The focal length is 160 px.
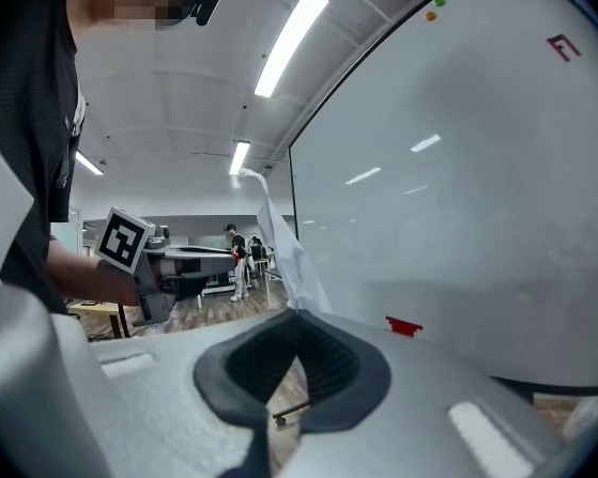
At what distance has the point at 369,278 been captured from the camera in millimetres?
340

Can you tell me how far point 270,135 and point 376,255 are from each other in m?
4.01

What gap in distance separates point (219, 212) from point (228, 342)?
4.96m

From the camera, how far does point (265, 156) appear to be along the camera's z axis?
416.8 cm

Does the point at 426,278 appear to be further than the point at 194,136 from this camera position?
No

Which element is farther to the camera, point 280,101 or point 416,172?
point 280,101

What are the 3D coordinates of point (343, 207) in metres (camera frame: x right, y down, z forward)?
(0.114, -0.078, 0.395)

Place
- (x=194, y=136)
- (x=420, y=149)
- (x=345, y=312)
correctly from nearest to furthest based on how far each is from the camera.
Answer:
(x=420, y=149), (x=345, y=312), (x=194, y=136)

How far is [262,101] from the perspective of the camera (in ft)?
7.76

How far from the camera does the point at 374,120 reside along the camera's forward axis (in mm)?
270

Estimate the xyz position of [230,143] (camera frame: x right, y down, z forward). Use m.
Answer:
(-1.663, -2.291, 3.359)

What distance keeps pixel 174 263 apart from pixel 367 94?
48.3cm

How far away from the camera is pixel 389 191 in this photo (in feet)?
0.90

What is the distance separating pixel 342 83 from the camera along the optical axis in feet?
1.05

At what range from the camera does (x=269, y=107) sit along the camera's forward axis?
2.55m

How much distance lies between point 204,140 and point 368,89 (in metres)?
4.09

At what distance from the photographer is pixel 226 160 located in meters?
4.13
